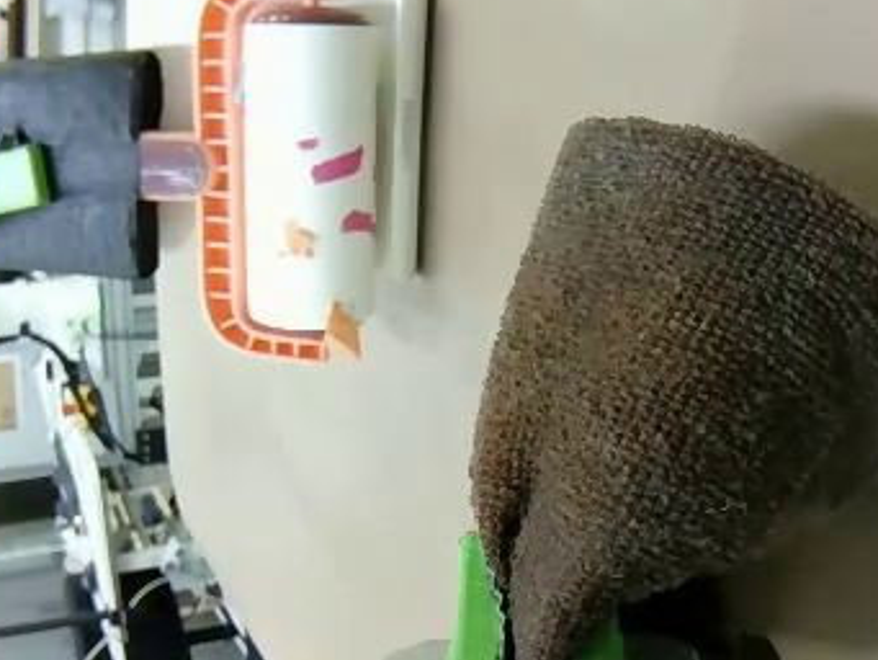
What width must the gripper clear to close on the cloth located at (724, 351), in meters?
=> 0.06
